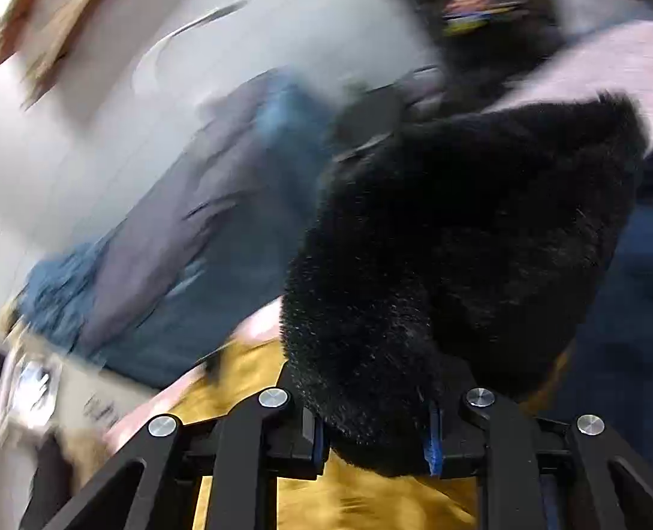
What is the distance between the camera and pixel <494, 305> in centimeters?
approximately 9.9 cm
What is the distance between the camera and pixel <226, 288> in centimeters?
approximately 106.3 cm
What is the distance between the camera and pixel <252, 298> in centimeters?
approximately 111.1 cm
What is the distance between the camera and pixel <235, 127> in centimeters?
approximately 90.5 cm
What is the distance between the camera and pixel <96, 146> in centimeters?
approximately 136.3 cm
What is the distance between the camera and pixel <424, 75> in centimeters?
approximately 121.4 cm
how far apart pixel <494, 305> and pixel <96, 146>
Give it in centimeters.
approximately 175.5 cm
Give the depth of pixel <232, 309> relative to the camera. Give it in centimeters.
approximately 112.3 cm
